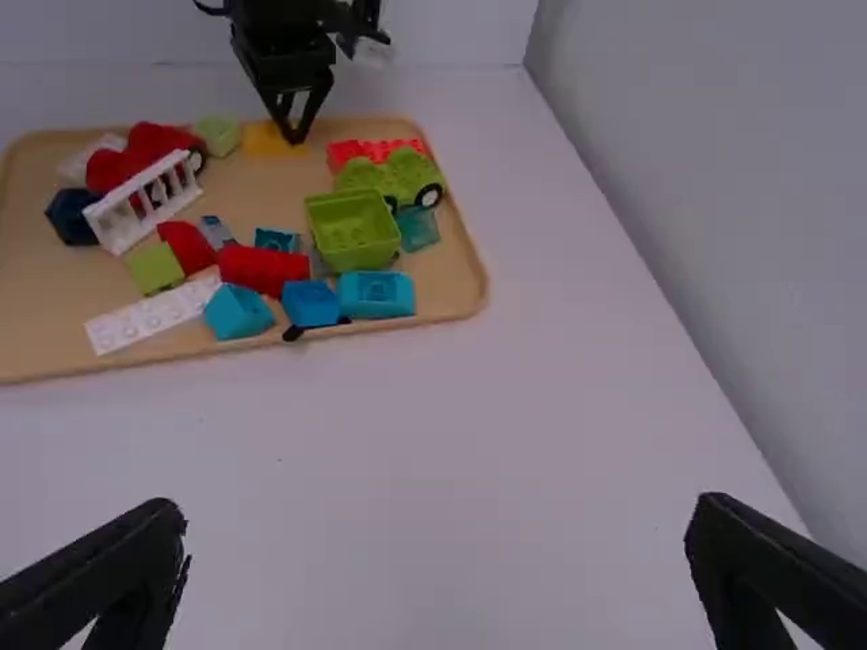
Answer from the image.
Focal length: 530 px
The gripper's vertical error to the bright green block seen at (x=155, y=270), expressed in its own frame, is 5.7 centimetres down.
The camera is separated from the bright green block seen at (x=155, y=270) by 39.0 centimetres.
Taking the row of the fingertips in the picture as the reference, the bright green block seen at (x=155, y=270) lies above it.
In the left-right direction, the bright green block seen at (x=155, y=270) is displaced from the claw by 20.9 centimetres to the left.
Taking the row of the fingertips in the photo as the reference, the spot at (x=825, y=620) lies below it.
